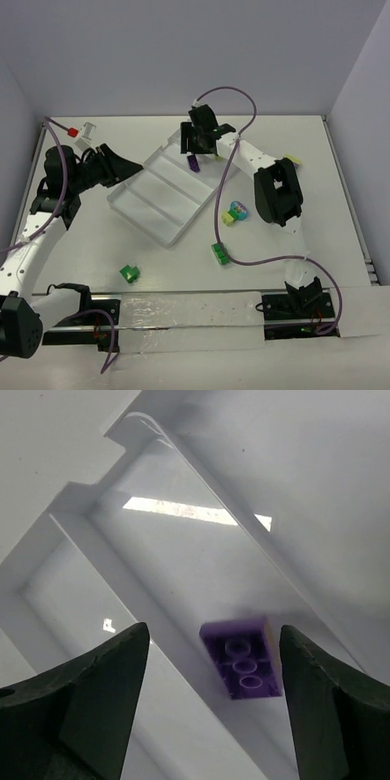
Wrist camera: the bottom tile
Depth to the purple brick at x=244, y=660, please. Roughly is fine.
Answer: About 18 centimetres
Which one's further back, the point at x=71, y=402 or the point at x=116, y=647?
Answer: The point at x=71, y=402
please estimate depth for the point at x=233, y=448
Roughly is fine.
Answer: About 19 centimetres
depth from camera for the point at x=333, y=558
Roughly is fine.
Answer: About 18 centimetres
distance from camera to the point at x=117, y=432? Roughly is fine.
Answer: About 18 centimetres
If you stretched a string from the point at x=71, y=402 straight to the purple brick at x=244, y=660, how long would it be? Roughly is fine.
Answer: About 19 centimetres
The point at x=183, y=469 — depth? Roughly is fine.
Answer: About 20 centimetres
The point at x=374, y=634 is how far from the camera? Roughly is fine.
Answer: About 18 centimetres
